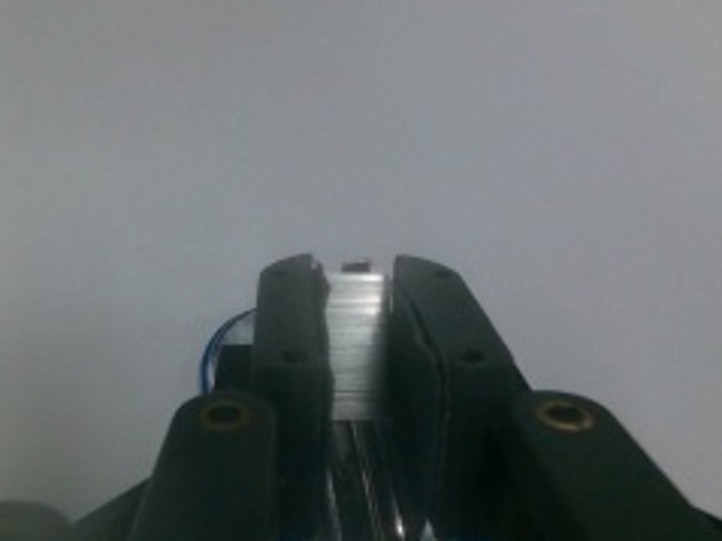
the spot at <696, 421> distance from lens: 6.3 in
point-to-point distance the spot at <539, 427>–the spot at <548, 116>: 5.8 in
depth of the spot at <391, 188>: 7.1 in
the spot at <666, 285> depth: 6.9 in
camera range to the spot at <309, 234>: 6.8 in
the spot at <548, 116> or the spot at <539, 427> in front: The spot at <539, 427>
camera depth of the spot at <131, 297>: 6.3 in
